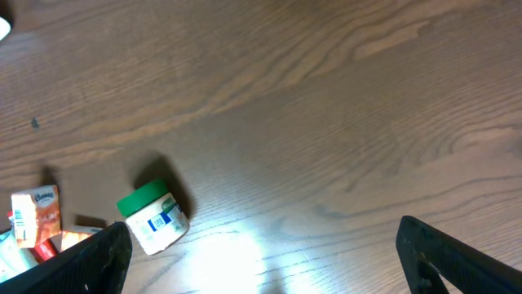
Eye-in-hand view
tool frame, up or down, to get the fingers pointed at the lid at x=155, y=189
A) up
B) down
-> B) down
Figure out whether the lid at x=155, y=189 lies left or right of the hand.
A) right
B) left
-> B) left
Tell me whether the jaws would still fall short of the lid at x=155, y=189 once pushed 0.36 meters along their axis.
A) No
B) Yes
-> A) No
